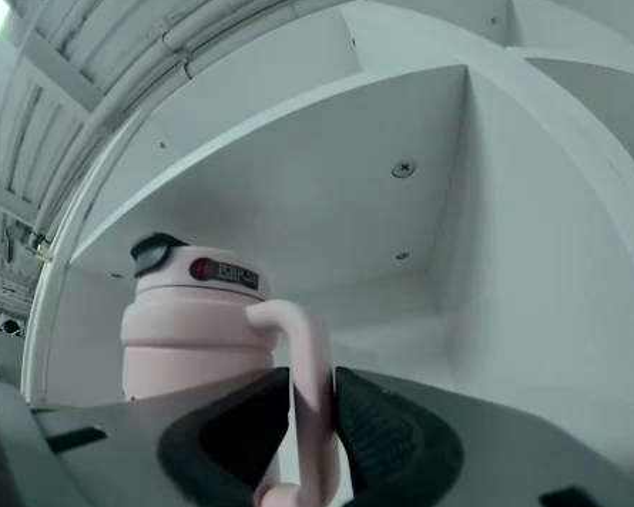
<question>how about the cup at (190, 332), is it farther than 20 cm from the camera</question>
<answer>Nope.</answer>
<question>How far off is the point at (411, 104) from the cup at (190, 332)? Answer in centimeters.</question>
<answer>Around 14.8 cm.</answer>
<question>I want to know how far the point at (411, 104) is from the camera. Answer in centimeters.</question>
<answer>Around 8.5 cm.</answer>
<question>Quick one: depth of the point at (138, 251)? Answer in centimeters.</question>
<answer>Around 11.0 cm.</answer>
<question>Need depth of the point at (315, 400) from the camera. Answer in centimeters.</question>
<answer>Around 8.6 cm.</answer>
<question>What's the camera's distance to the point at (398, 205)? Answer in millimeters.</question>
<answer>Around 149 mm.</answer>
